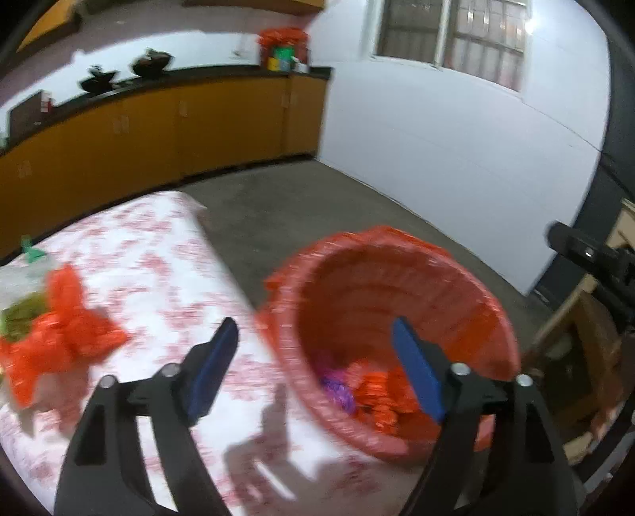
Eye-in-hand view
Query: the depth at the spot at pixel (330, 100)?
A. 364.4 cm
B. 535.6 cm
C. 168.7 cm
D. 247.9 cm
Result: C.
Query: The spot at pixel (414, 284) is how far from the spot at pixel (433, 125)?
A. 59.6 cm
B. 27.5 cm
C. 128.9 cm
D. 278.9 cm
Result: C.
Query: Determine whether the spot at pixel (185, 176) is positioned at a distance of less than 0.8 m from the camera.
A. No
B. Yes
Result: A.
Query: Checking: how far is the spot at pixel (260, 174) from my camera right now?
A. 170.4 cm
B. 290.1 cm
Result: A.
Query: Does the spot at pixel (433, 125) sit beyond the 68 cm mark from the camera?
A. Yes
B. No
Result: A.
